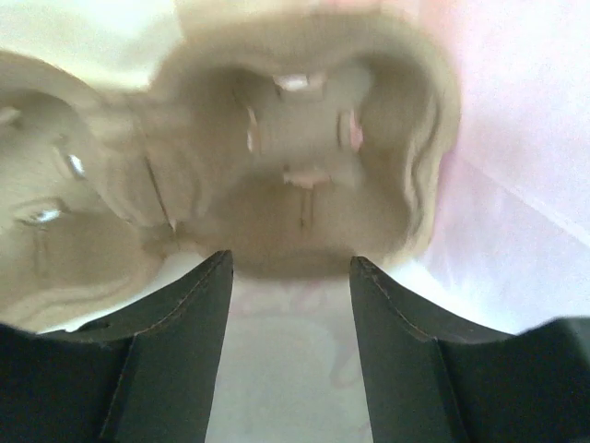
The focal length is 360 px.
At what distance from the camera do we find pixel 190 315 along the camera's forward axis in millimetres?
92

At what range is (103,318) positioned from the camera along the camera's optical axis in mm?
80

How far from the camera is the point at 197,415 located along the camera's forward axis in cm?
10.0

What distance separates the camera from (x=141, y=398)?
0.07 m

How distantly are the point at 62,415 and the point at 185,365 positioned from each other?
0.04 metres

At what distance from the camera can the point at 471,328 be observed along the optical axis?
7.5 cm

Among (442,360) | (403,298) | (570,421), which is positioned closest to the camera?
(570,421)

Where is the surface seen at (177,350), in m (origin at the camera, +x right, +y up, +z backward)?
(-0.027, -0.030, -0.083)

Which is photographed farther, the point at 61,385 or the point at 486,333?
the point at 486,333

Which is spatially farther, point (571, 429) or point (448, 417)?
point (448, 417)

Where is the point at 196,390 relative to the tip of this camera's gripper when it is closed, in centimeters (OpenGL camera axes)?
(-2.5, -2.9, 5.0)

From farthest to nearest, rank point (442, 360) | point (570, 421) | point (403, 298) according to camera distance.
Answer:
point (403, 298) → point (442, 360) → point (570, 421)

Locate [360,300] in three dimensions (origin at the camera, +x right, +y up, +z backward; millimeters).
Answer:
(22, -27, -125)

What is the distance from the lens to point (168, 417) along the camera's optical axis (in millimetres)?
78

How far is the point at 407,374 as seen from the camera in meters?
0.07

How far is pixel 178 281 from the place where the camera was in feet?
0.35

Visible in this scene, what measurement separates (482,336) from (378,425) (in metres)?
0.05

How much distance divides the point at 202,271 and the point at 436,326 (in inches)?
2.91

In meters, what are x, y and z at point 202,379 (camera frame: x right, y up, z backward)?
(-0.027, -0.046, -0.104)

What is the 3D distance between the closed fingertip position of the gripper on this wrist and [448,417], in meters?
0.09

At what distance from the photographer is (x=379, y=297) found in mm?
99

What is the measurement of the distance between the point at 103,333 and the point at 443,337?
2.50 inches

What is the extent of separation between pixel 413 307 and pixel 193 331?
5.7cm

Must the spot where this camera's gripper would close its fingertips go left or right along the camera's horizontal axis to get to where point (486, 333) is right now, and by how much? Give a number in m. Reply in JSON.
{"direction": "right", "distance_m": 0.040}

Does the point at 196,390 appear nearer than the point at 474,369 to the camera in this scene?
No

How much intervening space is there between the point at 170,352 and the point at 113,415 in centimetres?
1.9
